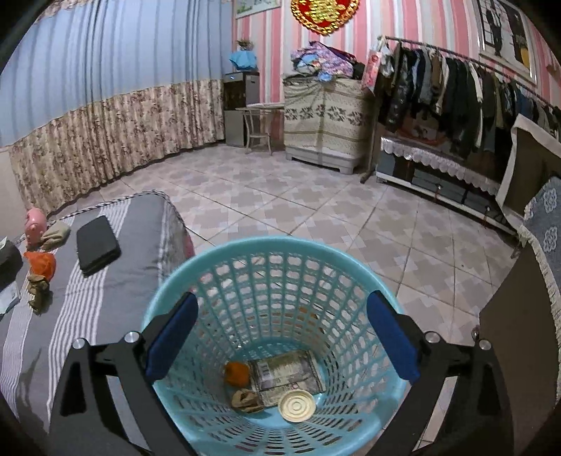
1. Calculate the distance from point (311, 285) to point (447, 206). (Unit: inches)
72.2
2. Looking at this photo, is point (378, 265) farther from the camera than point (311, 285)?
Yes.
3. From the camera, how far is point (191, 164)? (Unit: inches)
81.8
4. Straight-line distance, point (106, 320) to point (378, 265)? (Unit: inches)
39.0
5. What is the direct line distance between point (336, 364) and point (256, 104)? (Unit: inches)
102.9
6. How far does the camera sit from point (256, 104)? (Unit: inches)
87.8
